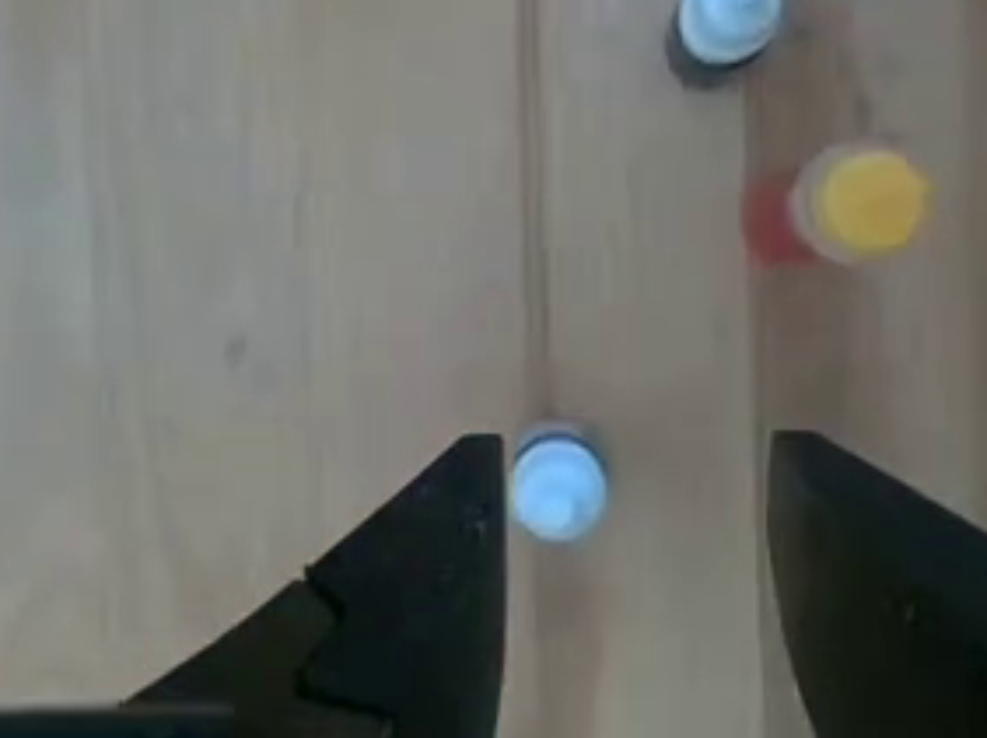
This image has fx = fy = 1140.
[INFO] grip width for the yellow cap (inches): 0.6
